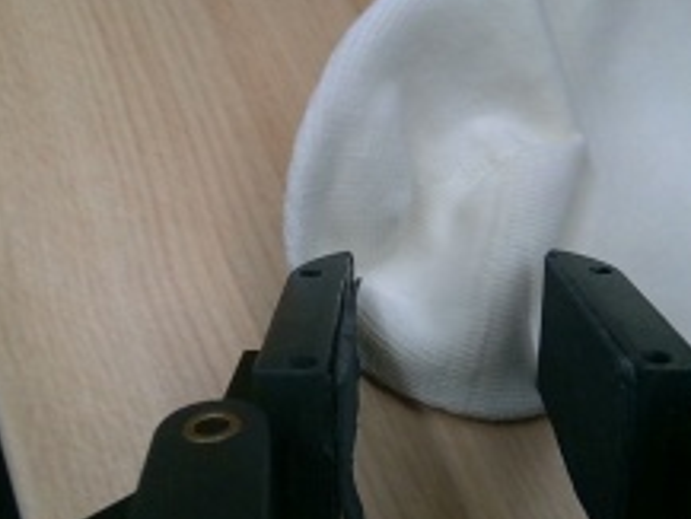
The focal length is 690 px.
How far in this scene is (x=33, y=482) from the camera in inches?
4.17

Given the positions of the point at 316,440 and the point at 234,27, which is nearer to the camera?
the point at 316,440

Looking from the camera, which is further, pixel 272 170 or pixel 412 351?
pixel 272 170

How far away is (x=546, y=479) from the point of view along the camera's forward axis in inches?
4.09

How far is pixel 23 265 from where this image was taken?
119mm

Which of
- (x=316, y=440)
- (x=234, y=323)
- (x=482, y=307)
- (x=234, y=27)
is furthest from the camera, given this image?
(x=234, y=27)

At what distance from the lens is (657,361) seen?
2.66 inches

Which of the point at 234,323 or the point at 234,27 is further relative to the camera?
the point at 234,27

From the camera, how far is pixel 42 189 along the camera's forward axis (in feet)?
0.409

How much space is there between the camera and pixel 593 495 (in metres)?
0.073

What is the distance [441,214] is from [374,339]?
0.070 ft

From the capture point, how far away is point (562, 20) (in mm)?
119

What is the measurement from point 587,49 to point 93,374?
0.100 metres

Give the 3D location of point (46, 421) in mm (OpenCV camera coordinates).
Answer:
(-46, 25, 109)

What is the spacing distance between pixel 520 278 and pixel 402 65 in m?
0.039

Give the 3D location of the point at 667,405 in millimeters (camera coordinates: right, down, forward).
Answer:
(31, 14, 65)

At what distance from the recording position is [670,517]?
0.068 m

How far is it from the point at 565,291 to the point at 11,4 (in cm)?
12.2

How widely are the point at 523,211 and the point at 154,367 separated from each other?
6.2 centimetres

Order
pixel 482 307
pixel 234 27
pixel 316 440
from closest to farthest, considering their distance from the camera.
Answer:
pixel 316 440
pixel 482 307
pixel 234 27

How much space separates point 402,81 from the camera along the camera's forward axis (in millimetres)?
108

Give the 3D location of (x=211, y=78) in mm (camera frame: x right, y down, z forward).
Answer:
(-25, -34, 133)

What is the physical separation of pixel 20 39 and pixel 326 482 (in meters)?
0.112
